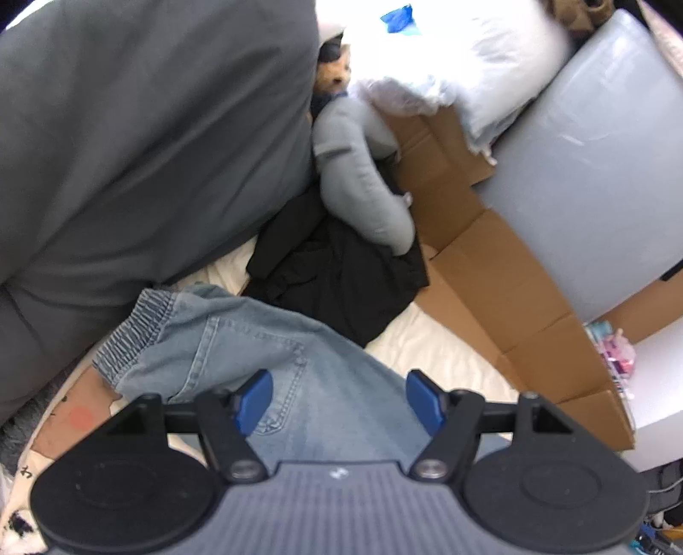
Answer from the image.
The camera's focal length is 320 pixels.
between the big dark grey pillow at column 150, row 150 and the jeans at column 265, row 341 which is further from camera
the jeans

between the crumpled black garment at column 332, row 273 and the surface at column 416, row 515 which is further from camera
the crumpled black garment at column 332, row 273

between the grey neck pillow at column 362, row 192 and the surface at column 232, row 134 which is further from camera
the grey neck pillow at column 362, row 192

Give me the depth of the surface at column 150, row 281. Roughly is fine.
~35 cm

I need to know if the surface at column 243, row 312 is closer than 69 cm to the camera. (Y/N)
Y

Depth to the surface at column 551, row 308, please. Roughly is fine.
~56 cm

